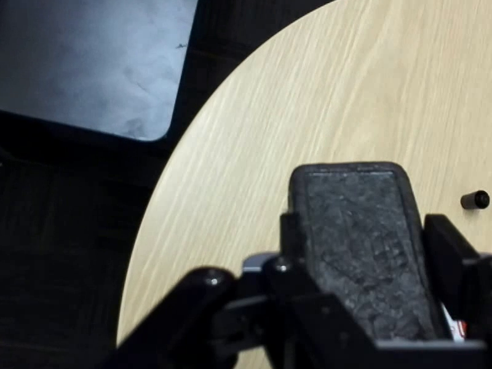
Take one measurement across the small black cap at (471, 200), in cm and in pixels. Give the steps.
True size ≈ 2.7 cm
Opposite edges: (460, 201), (489, 199)
Size in pixels = √((489 − 460)² + (201 − 199)²) = 29 px
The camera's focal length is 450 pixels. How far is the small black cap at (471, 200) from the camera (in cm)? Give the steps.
Distance = focal length × true size ÷ size in pixels = 450 × 2.7 ÷ 29 = 41.9 cm
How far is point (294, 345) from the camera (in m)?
0.10
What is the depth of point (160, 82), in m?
0.39
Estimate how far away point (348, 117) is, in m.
0.44
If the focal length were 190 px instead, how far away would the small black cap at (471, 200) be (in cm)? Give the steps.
Distance = focal length × true size ÷ size in pixels = 190 × 2.7 ÷ 29 = 17.7 cm
